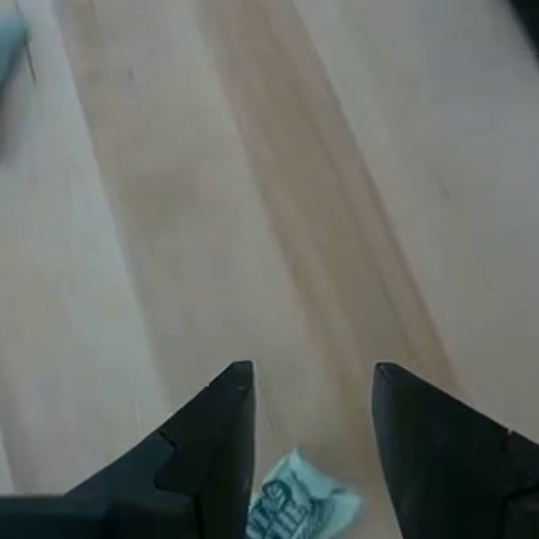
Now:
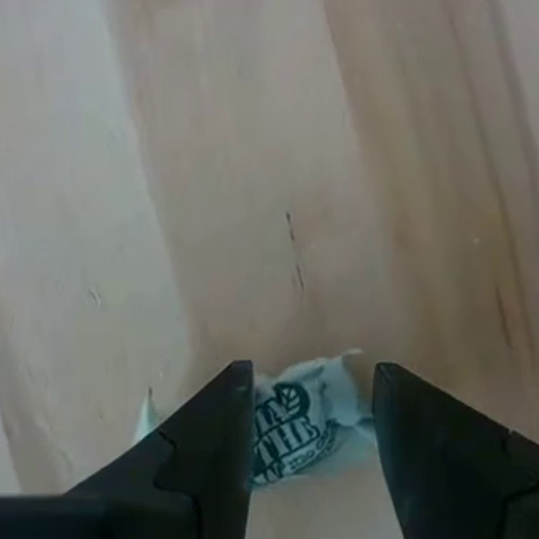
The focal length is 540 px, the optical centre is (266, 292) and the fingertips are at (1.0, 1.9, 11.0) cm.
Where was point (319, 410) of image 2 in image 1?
[300, 492]
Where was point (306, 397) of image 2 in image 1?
[287, 486]
